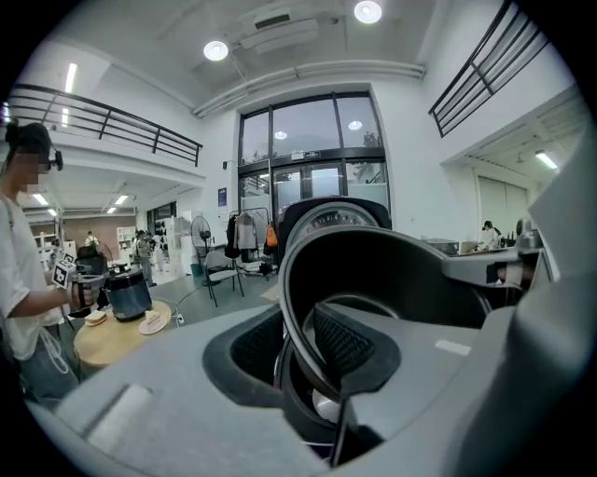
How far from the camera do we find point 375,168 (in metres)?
2.597

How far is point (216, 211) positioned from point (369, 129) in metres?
4.126

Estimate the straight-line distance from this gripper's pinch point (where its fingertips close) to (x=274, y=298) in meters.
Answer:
2.223

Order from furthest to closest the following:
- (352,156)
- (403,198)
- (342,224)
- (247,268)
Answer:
1. (247,268)
2. (352,156)
3. (403,198)
4. (342,224)

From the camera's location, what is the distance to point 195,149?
3.010 m

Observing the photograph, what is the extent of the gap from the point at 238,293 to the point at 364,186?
10.555ft

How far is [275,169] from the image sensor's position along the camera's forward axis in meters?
3.090

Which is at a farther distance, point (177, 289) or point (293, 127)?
point (293, 127)

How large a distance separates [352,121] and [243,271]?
169.11 inches

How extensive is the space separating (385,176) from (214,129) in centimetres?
453.6

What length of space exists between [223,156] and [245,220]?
184.0 cm

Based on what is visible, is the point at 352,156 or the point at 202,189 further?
the point at 202,189

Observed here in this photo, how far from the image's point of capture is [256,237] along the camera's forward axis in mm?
3241

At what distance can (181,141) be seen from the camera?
2559mm

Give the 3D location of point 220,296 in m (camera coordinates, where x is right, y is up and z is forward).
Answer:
(-1.313, -1.025, 2.130)

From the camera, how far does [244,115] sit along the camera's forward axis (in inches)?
123.02

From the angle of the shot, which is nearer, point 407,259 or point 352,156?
point 407,259

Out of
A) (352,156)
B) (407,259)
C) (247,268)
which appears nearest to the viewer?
(407,259)

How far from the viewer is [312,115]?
2749 mm

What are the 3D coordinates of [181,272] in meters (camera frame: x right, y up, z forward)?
(-3.230, -0.992, 3.214)

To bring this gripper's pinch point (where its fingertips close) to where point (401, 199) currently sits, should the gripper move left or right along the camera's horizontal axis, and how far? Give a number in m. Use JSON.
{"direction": "right", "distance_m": 1.985}

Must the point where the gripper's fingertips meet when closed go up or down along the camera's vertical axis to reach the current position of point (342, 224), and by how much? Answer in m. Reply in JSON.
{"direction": "up", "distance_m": 0.081}

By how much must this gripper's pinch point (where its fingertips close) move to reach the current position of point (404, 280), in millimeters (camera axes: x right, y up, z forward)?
(125, -2, 37)

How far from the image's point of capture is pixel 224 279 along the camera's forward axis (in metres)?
1.914

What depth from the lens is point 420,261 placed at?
0.137 metres

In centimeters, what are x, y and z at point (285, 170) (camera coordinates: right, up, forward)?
(-26.4, 151.4, 303.7)

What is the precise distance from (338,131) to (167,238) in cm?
509.2
